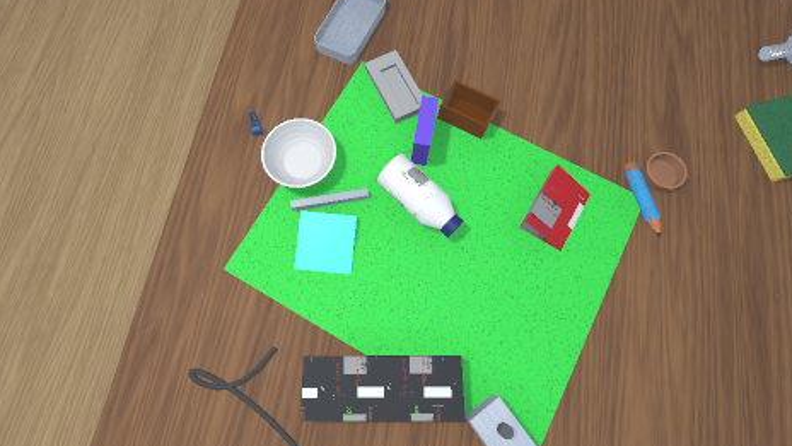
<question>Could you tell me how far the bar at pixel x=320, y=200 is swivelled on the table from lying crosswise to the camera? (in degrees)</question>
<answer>10 degrees.</answer>
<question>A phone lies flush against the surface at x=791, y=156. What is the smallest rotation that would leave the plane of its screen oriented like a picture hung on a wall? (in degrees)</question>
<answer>90 degrees.</answer>
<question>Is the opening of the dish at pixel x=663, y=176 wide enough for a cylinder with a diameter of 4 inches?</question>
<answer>No.</answer>
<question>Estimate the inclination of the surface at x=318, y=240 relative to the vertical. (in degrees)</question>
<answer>80 degrees.</answer>
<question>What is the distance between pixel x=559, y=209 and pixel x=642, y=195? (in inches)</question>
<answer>4 inches.</answer>
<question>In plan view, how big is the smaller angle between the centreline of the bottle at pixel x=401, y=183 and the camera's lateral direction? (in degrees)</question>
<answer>45 degrees.</answer>
